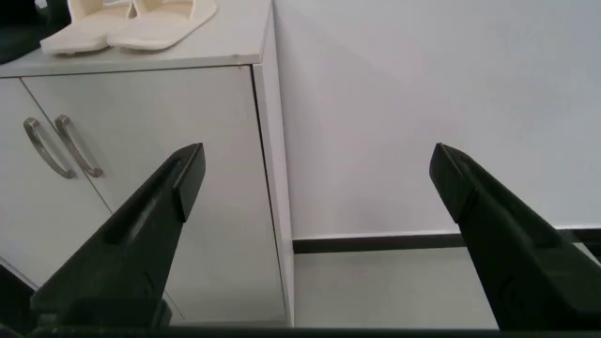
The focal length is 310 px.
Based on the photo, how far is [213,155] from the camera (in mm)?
484

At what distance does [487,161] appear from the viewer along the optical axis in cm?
87.8

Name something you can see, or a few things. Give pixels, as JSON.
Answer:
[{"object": "dark baseboard", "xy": [377, 245]}, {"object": "floor", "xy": [377, 291]}, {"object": "pale wall", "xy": [423, 84]}]

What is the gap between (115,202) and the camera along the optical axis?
542 millimetres
